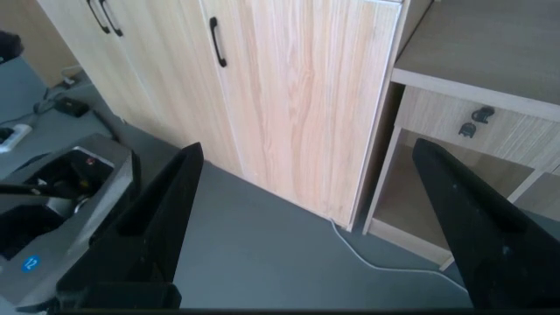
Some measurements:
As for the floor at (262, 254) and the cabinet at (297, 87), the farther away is the floor.
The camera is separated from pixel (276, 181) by thirty-eight inches.
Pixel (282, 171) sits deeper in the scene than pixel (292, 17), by fifteen inches.
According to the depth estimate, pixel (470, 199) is four inches from the camera.
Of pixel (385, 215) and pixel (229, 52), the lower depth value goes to pixel (229, 52).
